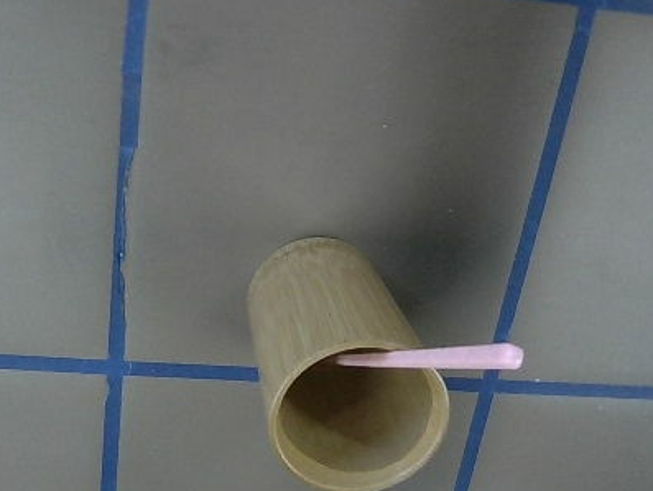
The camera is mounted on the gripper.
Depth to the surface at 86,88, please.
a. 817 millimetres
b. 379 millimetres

b. 379 millimetres

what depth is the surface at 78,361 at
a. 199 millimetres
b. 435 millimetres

b. 435 millimetres

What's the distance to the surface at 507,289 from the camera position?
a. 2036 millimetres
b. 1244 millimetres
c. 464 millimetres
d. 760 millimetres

c. 464 millimetres

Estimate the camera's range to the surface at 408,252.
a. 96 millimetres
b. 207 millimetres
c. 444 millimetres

c. 444 millimetres

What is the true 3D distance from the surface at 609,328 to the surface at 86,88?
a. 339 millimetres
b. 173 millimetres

a. 339 millimetres

